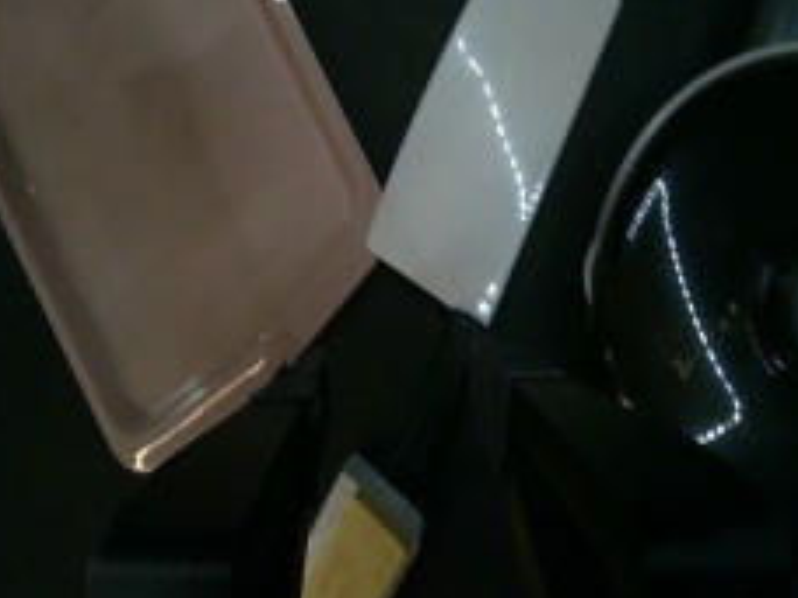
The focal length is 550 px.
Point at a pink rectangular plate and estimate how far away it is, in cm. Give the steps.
Pixel: (162, 152)
Opposite edges: (5, 222), (317, 70)
Size in pixels = √((317 − 5)² + (222 − 70)²) = 347 px
Real size ≈ 16.4 cm
Distance from the camera = focal length × real size / size in pixels = 550 × 16.4 / 347 = 26.0 cm
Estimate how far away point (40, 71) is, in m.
0.266
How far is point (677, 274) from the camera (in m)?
0.179
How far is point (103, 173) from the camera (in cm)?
26.0
